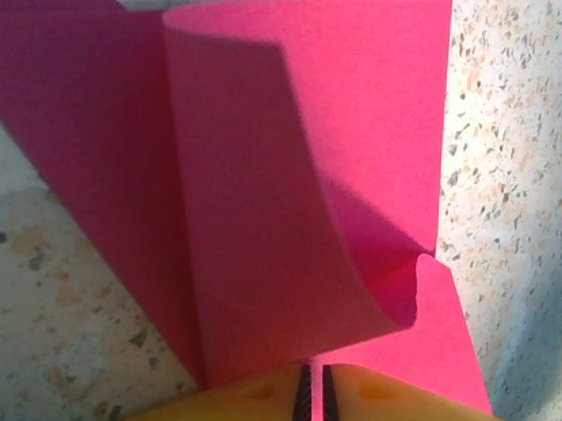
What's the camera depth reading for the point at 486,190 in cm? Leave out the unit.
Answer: 12.6
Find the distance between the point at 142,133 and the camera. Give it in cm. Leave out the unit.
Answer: 6.1
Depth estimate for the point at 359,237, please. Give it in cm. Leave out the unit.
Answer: 9.2
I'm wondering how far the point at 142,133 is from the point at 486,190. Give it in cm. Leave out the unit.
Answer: 9.3
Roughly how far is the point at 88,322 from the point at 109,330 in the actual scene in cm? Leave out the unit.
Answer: 0.3
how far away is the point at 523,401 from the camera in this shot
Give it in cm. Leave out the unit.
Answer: 19.1
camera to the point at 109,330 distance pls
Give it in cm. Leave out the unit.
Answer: 6.8
